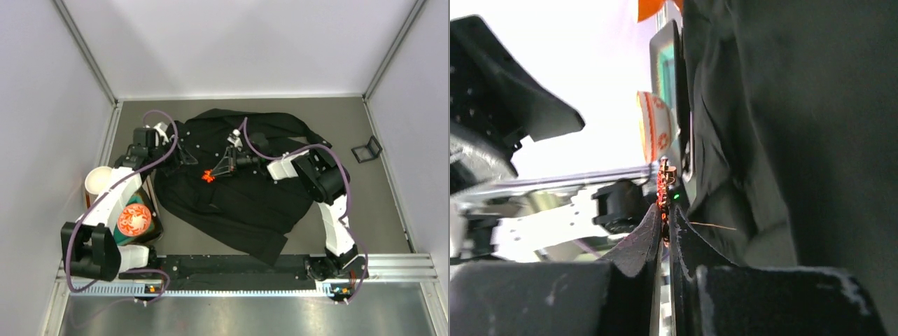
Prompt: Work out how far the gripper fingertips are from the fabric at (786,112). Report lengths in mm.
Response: 84

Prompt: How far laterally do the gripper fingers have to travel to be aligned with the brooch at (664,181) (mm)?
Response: left 1

